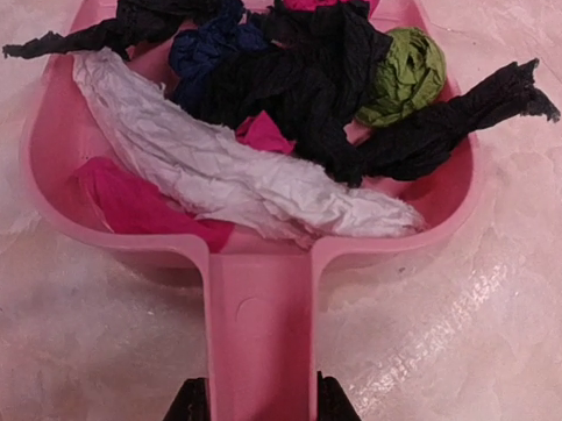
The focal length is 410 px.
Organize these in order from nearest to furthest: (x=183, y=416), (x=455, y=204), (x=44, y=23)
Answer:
(x=183, y=416) < (x=455, y=204) < (x=44, y=23)

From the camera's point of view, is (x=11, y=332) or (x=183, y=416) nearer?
(x=183, y=416)

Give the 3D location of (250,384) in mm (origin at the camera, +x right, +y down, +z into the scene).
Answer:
(-6, 39, 86)

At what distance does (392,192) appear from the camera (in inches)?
5.15

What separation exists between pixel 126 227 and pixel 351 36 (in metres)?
0.090

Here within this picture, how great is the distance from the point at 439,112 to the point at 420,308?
6.6 centimetres

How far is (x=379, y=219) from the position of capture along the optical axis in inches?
4.42

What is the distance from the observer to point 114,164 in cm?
11.8

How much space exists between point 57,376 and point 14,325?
0.024 meters

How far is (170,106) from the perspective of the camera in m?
0.110

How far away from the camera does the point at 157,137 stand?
0.110 metres

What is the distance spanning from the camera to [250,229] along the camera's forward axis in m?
0.120

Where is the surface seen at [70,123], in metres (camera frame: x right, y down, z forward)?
(-0.070, -0.028, 0.122)

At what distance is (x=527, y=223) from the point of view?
0.481 ft

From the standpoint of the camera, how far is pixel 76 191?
117 mm

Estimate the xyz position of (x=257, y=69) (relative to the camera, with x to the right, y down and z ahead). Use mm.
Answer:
(-7, -42, 119)

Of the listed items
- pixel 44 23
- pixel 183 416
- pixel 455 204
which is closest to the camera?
pixel 183 416

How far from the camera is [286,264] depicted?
96 millimetres

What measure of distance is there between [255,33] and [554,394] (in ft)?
0.583

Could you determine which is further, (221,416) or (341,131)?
(341,131)

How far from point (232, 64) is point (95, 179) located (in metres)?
0.055

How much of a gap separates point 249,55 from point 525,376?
0.153 m
